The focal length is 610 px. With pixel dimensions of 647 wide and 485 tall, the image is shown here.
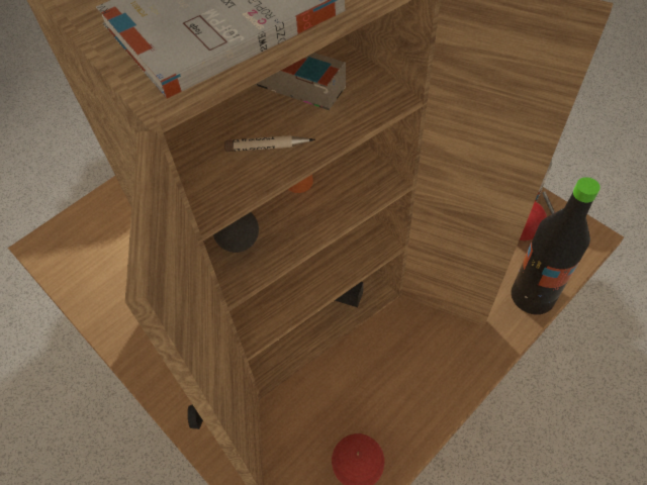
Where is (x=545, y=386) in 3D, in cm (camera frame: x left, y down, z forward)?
(-59.1, 38.4, 161.6)

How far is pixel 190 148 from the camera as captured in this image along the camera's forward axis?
65.7 centimetres

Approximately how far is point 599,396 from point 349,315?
3.028ft

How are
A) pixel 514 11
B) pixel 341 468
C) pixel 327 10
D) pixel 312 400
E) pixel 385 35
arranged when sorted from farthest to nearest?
pixel 312 400, pixel 341 468, pixel 385 35, pixel 514 11, pixel 327 10

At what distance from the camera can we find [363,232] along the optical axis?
95.2 centimetres

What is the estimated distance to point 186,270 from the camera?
1.697ft

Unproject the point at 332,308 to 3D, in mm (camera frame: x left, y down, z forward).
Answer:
(-15, 115, 1049)

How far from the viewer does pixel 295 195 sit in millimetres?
807

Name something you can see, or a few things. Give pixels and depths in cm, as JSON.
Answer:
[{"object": "marker", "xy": [264, 142], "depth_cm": 64.2}, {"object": "bottle", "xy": [555, 252], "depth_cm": 88.4}, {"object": "ball", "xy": [239, 234], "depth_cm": 71.9}]

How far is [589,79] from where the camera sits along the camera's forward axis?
2261 mm

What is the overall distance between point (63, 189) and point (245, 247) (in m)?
1.568

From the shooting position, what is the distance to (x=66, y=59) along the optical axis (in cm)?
62.8

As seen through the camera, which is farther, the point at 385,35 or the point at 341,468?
the point at 341,468

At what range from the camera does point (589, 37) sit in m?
0.546

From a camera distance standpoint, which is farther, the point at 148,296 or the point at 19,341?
the point at 19,341

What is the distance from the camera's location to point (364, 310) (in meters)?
1.044

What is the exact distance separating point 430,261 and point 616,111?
62.48 inches

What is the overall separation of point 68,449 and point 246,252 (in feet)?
3.691
